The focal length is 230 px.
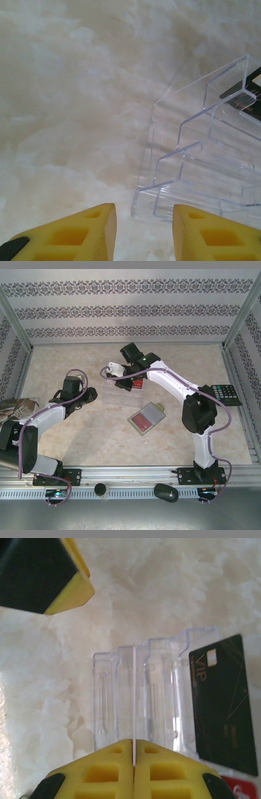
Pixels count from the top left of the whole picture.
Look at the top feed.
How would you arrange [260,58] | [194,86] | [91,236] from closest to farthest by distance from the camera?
1. [91,236]
2. [194,86]
3. [260,58]

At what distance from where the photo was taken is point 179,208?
0.270ft

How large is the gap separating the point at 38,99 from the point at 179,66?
143 mm

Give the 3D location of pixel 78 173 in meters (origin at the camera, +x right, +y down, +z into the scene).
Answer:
(-0.038, 0.032, 0.167)

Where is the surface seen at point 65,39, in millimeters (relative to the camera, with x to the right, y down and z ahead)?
(-51, -72, 181)

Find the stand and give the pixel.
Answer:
(209, 165)

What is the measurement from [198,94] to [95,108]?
0.116 metres

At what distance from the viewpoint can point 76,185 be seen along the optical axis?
0.541 feet

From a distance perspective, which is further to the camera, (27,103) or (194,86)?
(194,86)

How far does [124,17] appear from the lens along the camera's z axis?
0.211 meters

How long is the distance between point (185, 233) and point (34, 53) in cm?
16.0

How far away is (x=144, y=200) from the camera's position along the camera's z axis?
186 millimetres

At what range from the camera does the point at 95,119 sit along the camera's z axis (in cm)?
18.0

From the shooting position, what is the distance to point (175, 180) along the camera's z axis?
0.204 m

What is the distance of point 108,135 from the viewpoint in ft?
0.599

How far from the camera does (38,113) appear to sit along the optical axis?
0.162 metres

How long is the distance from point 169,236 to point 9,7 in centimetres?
21.7

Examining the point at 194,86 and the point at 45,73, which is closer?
the point at 45,73
